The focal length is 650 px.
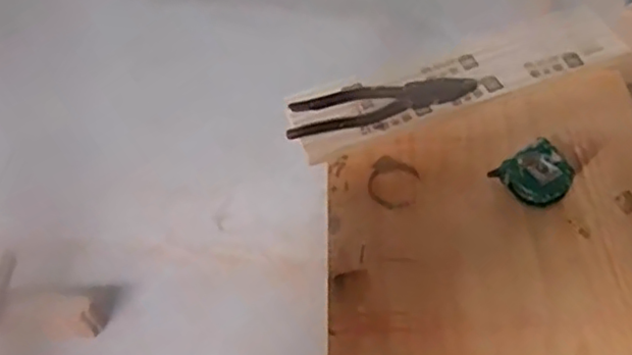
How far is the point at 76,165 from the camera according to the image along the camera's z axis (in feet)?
5.199

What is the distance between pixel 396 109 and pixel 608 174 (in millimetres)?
212

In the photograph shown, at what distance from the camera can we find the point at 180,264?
150.6 centimetres

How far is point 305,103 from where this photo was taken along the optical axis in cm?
67.5

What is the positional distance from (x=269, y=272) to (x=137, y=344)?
1.103 feet

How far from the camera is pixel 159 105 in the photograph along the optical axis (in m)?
1.718

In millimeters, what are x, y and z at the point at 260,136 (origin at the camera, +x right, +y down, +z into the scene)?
(-143, -106, 1666)

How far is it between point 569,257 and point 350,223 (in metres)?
0.197

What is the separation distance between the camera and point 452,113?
0.659 metres

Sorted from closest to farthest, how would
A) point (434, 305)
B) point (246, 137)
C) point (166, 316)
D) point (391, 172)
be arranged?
1. point (434, 305)
2. point (391, 172)
3. point (166, 316)
4. point (246, 137)

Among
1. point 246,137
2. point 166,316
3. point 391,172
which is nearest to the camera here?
point 391,172

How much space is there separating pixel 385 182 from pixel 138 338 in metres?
1.018

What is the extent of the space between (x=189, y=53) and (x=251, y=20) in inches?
7.38

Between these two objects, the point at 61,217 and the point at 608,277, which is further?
the point at 61,217

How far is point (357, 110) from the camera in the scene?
26.29 inches

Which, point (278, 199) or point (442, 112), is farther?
point (278, 199)

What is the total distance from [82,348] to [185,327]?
0.230m

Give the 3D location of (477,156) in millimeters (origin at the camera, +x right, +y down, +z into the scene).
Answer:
(158, -20, 636)

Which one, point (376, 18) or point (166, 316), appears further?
point (376, 18)

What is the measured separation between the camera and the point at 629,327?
0.524 meters

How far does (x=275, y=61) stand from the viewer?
1.700 m

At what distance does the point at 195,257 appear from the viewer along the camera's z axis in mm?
1508

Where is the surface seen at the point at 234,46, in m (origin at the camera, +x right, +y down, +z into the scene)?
(-0.214, -0.347, 1.718)
